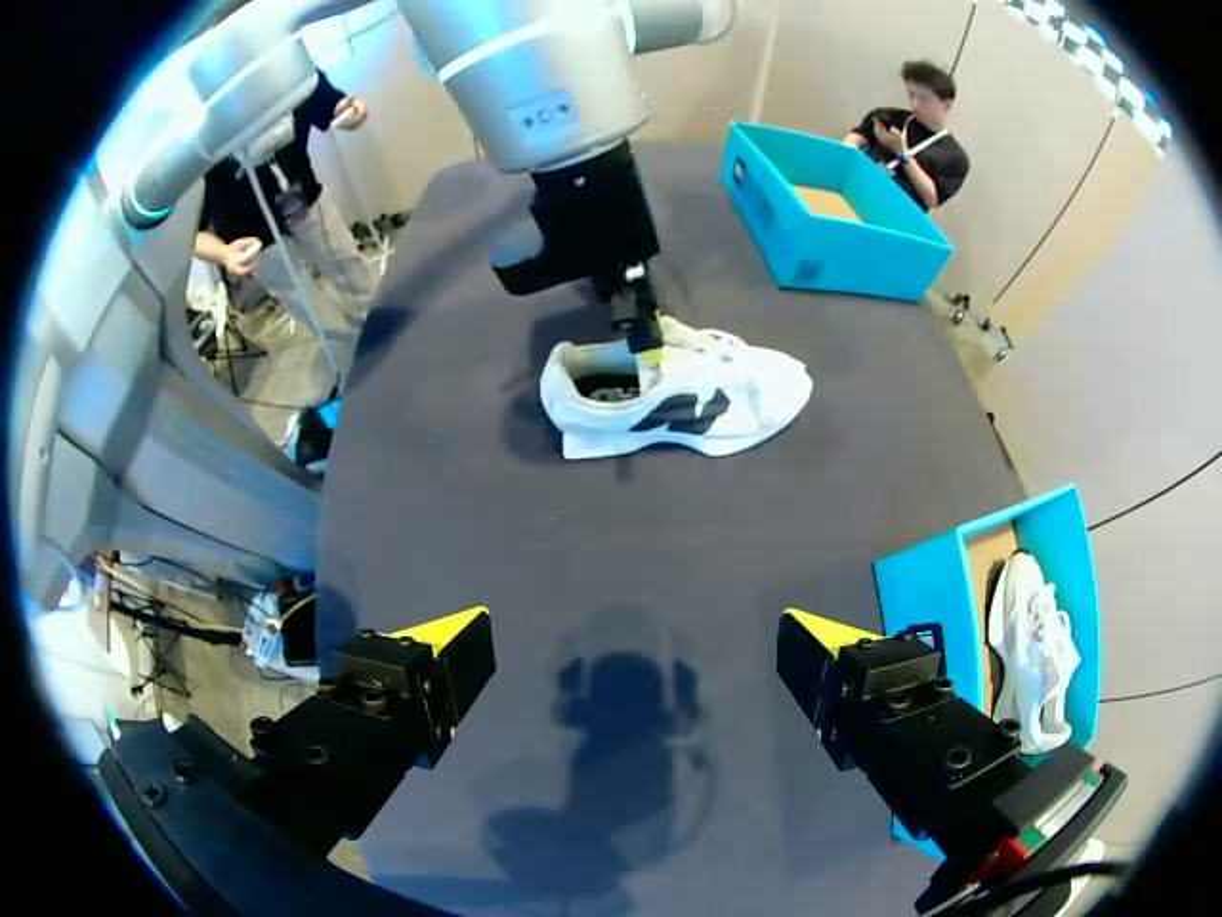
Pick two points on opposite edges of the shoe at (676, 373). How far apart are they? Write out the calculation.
Real size ≈ 12.1 cm
Edges: (675, 323), (678, 443)
Apparent size = √((678 − 675)² + (443 − 323)²) = 120 px
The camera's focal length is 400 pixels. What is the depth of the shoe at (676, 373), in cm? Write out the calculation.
Distance from the camera = focal length × real size ÷ apparent size = 400 × 12.1 ÷ 120 = 40.3 cm
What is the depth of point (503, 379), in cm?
45.8
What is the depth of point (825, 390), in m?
0.467
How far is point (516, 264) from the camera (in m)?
0.225
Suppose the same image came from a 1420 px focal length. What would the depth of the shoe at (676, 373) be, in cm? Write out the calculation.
Distance from the camera = focal length × real size ÷ apparent size = 1420 × 12.1 ÷ 120 = 143.2 cm
